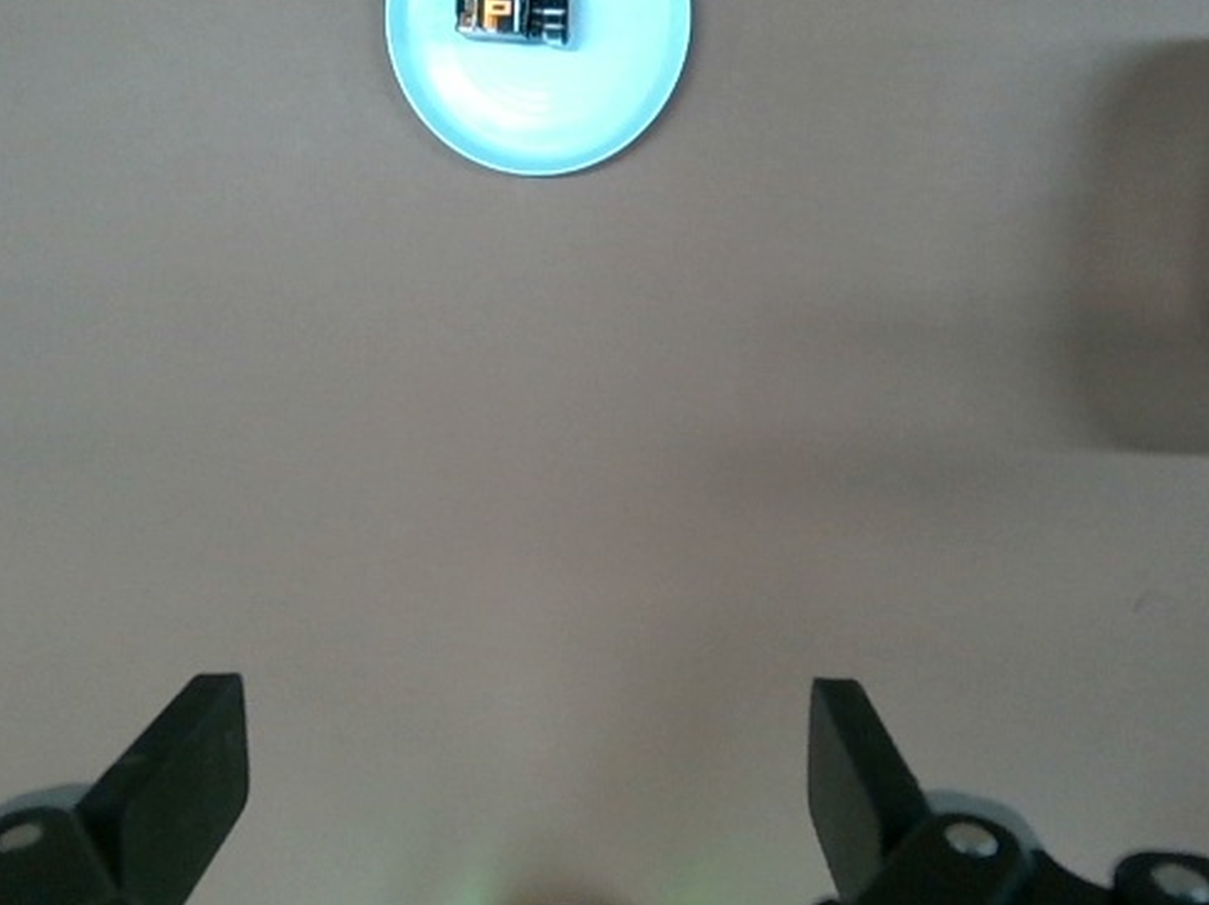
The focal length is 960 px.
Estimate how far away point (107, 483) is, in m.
0.669
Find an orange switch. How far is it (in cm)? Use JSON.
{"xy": [513, 8], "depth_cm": 56.0}
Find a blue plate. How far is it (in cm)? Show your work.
Pixel: (606, 112)
Endpoints: (384, 16), (691, 16)
Apparent size = 691 - 384 = 307 px
Real size ≈ 18.6 cm
Distance = focal length * real size / apparent size = 960 * 18.6 / 307 = 58.2 cm
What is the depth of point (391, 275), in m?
0.629
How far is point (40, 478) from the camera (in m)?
0.671
